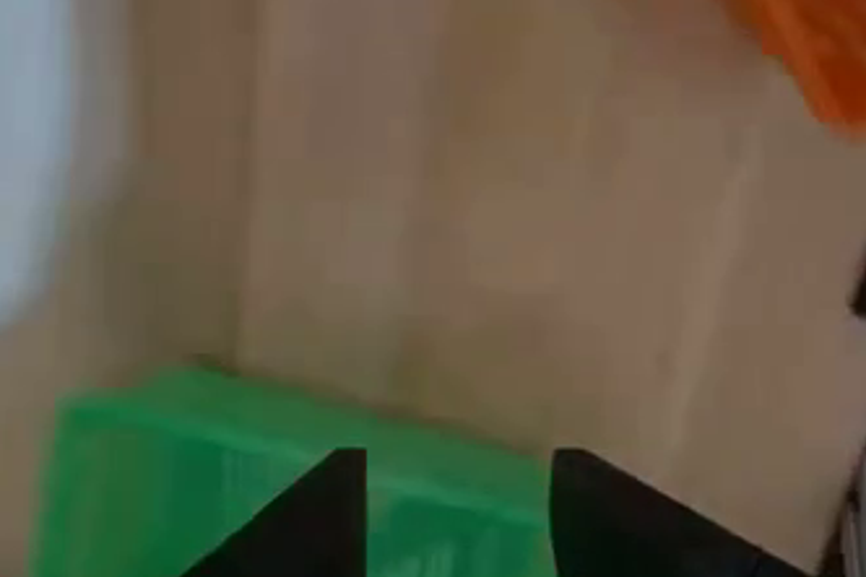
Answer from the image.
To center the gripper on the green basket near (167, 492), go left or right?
left

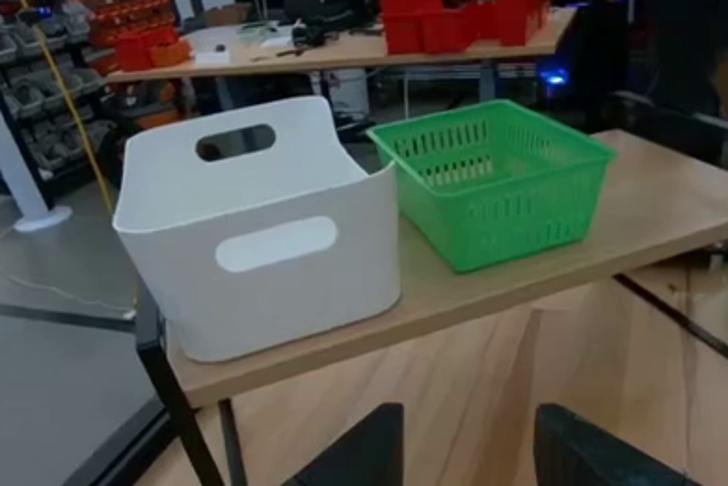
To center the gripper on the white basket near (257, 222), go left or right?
left

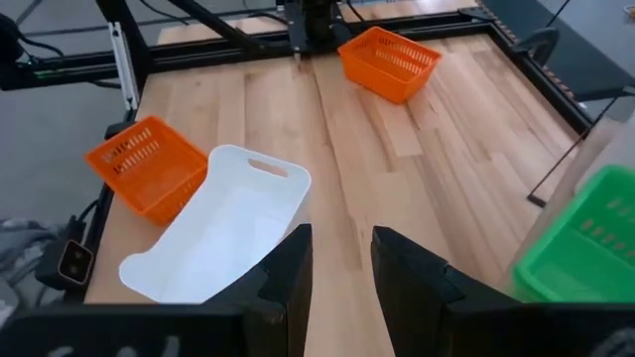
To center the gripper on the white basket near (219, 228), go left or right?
left

